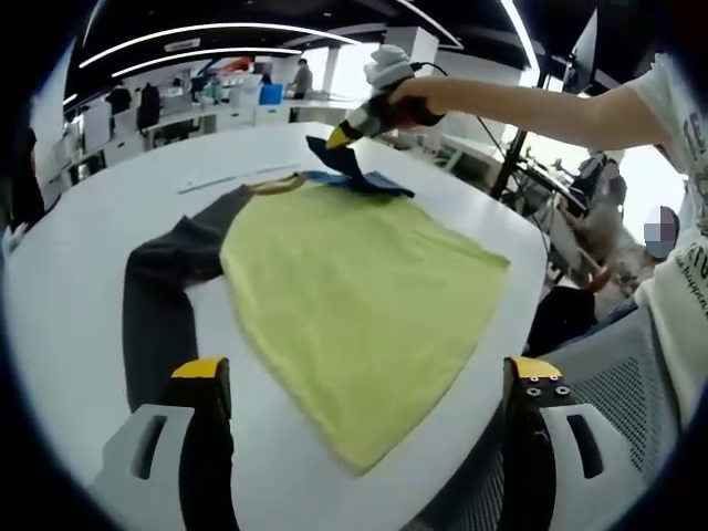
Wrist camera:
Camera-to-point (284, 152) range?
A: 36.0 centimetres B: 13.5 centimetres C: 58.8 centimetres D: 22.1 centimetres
C: 58.8 centimetres
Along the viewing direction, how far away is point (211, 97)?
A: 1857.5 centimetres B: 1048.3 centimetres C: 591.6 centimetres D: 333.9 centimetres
D: 333.9 centimetres
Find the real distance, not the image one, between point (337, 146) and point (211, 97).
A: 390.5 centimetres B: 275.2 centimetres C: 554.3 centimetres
C: 554.3 centimetres
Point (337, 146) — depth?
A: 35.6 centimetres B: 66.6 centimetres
A: 35.6 centimetres
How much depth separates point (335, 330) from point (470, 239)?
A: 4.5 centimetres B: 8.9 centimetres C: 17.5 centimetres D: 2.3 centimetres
C: 17.5 centimetres
